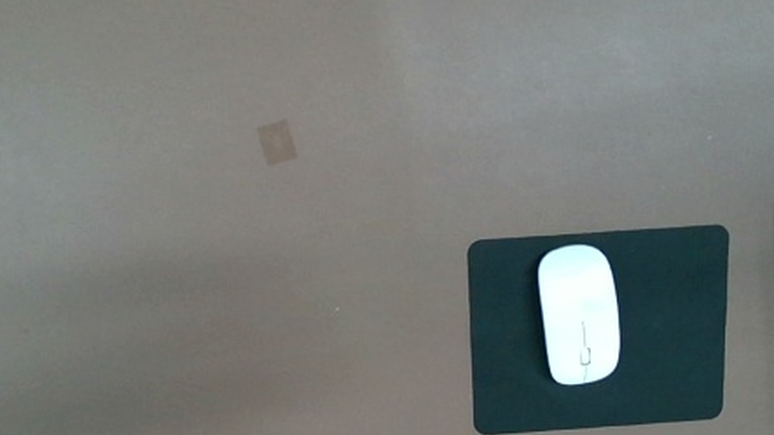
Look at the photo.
Does the mouse fit in 5in of space side to side?
a) No
b) Yes
-> b
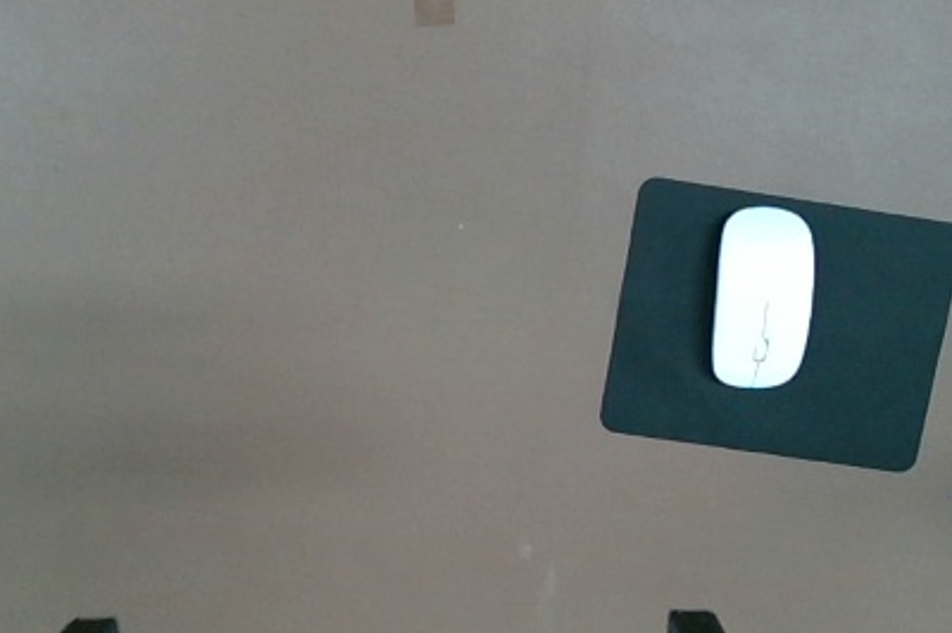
Does the white mouse fit in 1in of space side to side?
a) No
b) Yes
-> a
